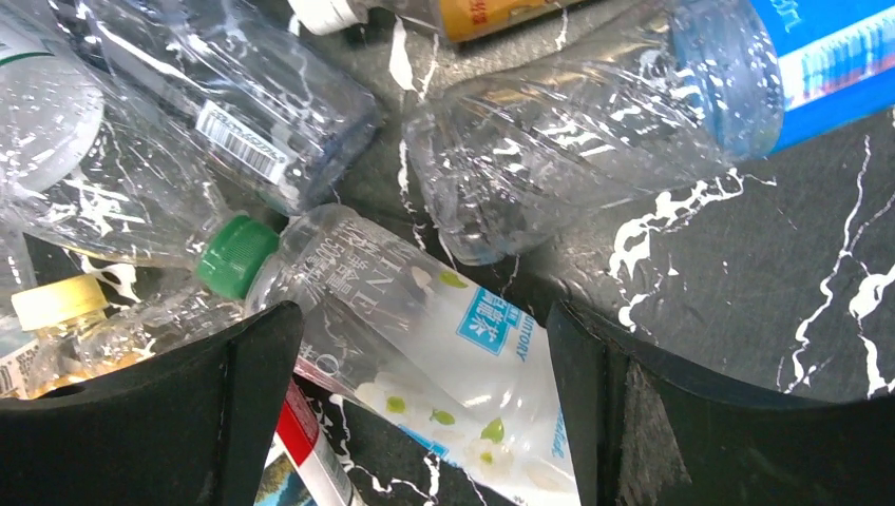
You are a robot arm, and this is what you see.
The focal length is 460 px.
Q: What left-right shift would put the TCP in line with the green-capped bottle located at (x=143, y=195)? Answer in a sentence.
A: The lateral offset of the green-capped bottle located at (x=143, y=195) from the gripper fingertips is 10.2 centimeters left.
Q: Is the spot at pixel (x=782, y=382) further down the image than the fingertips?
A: Yes.
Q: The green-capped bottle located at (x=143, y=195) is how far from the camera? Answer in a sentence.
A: The range from the camera to the green-capped bottle located at (x=143, y=195) is 16.4 centimeters.
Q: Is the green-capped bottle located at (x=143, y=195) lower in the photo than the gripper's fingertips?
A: No.
